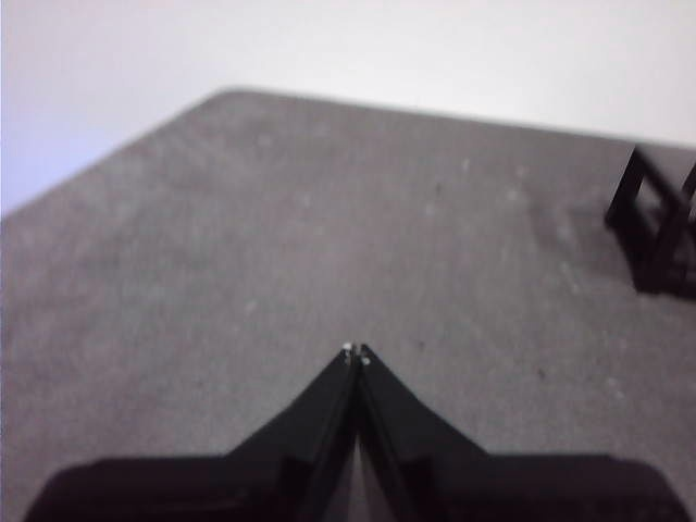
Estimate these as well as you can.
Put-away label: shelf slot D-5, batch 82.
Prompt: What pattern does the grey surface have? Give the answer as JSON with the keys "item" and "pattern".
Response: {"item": "grey surface", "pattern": "speckled"}

Prompt: How far does pixel (158, 299) sit from the spot at (657, 227) (centimeters)?
Response: 36.8 cm

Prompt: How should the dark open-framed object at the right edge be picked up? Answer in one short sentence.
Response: Grip one of its solid bars firmly and lift it slowly so that it doesn't tip.

Prompt: Depth of pixel (675, 351) from the viewer (centimeters)?
Response: 32.4 cm

Prompt: What distance separates the spot at (657, 227) from the camera (centimeters)?
Response: 38.0 cm

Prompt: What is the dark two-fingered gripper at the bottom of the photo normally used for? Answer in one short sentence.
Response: It is used for grasping and holding objects.

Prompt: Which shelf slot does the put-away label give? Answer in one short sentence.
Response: The label gives shelf slot D-5.

Prompt: Is pixel (669, 138) less than 100 cm out from the lens? True or false?
Response: true

